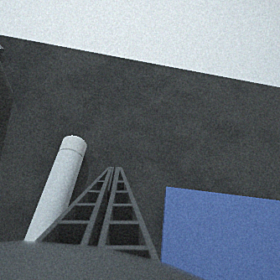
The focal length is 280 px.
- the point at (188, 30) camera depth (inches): 74
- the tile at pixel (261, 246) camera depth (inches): 6
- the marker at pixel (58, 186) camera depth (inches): 6
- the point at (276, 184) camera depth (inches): 7
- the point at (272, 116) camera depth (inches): 8
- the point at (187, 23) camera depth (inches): 77
